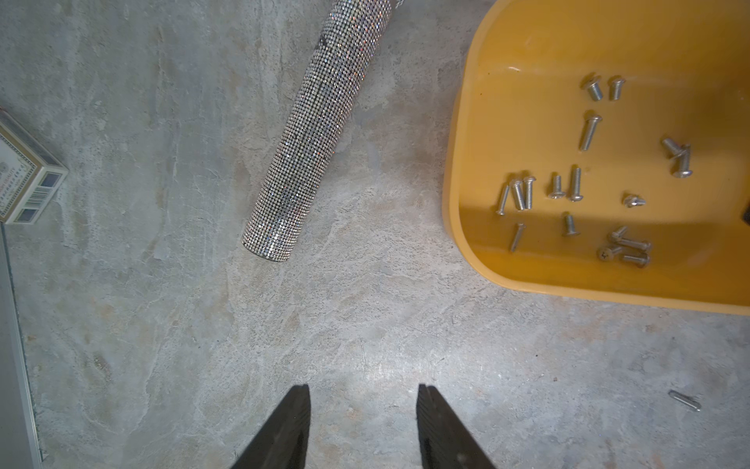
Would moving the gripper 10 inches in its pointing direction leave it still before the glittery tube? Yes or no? no
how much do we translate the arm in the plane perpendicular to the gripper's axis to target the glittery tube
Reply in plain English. That's 1.2 inches to the left and 3.0 inches up.
